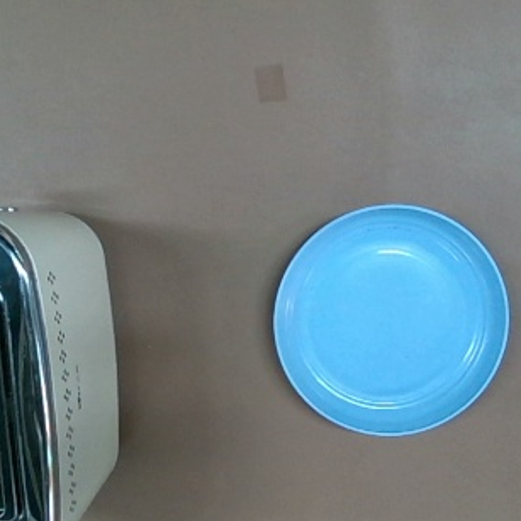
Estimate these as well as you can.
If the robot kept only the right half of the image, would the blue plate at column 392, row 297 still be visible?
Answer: yes
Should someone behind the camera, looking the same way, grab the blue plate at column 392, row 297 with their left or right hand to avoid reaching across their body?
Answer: right
